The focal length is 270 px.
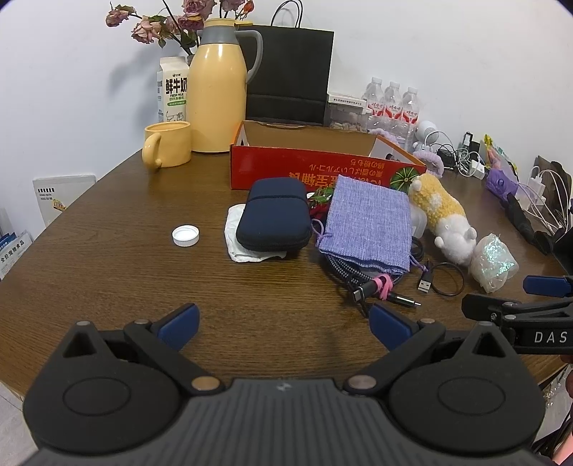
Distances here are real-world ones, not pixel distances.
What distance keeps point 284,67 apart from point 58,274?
0.657m

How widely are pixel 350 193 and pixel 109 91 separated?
878 millimetres

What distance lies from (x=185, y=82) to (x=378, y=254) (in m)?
0.608

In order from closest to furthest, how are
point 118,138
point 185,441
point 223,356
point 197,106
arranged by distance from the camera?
point 185,441 < point 223,356 < point 197,106 < point 118,138

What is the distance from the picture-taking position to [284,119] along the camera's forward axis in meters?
0.661

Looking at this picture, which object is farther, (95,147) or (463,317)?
(95,147)

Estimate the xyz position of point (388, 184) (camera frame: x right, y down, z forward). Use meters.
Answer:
(0.170, -0.092, 0.415)

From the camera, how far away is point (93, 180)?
823 mm

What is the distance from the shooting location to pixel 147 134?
432mm

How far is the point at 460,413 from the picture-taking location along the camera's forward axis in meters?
0.040

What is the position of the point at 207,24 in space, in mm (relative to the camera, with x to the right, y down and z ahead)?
(-167, -459, 416)

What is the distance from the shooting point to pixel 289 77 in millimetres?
601

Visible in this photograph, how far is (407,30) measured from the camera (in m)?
0.583

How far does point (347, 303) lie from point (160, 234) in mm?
218

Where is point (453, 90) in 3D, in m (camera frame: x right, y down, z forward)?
(0.580, -0.515, 0.683)

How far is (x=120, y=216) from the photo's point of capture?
0.314m

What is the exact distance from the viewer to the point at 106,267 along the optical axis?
23.2 cm

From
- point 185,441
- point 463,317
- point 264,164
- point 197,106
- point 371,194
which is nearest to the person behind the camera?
point 185,441

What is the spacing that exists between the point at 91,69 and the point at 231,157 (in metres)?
0.789

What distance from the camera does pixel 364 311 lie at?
21.7cm

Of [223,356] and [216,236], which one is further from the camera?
[216,236]

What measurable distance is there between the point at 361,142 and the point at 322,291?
1.553 feet

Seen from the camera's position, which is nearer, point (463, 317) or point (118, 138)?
point (463, 317)
